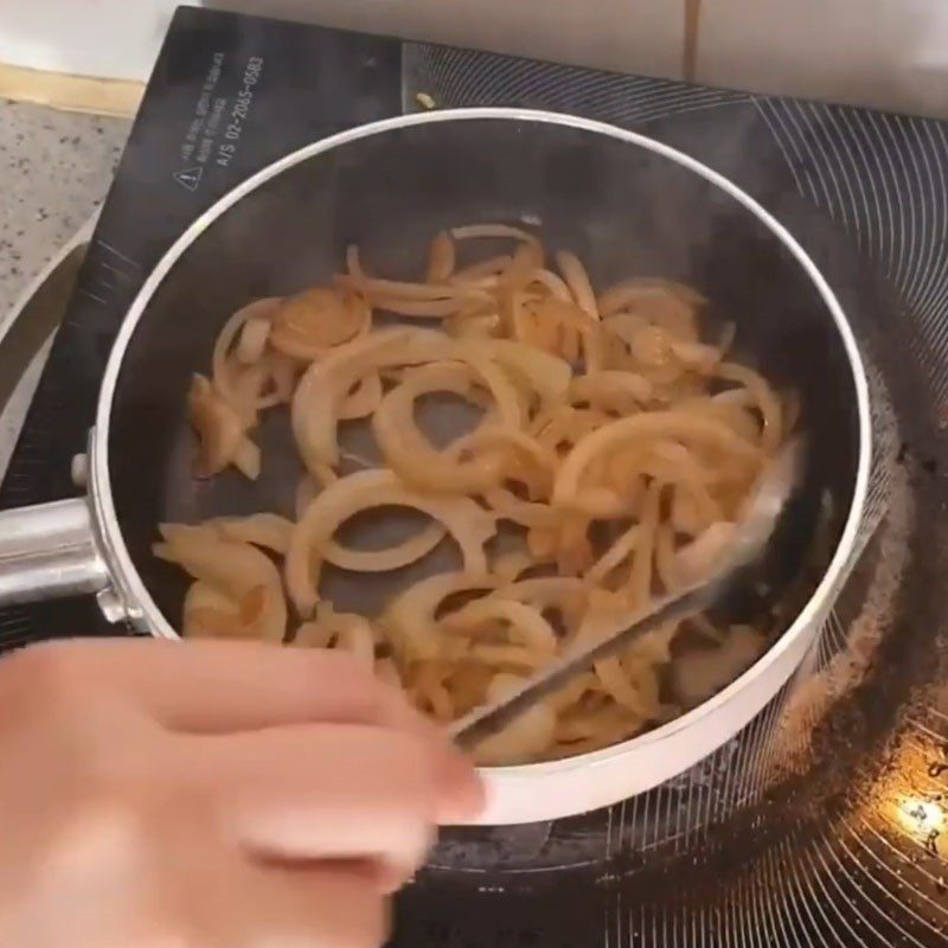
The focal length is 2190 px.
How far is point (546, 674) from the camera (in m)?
0.675
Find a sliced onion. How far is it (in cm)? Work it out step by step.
Location: (371, 497)
Opposite edges: (290, 542), (482, 508)
Size in the image = √((482 - 290)² + (542 - 508)²) = 195 px
Physical size ≈ 6.4 cm
Distance = focal length · physical size / size in the image = 2190 · 6.4 / 195 = 71.9 cm
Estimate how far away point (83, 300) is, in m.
0.753
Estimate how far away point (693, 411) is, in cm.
73.0
